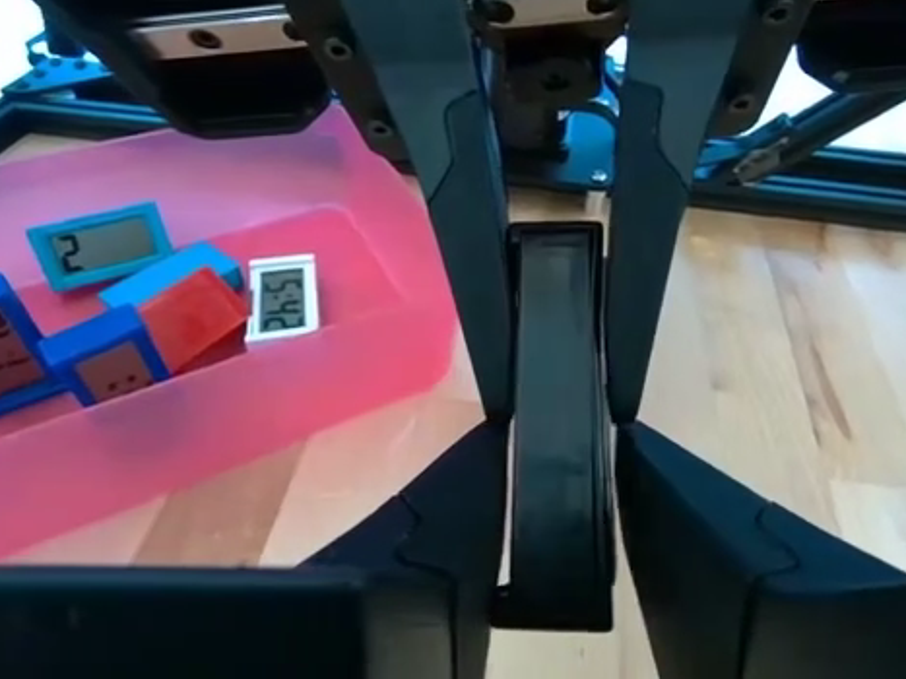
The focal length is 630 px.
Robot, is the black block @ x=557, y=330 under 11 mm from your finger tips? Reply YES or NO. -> NO
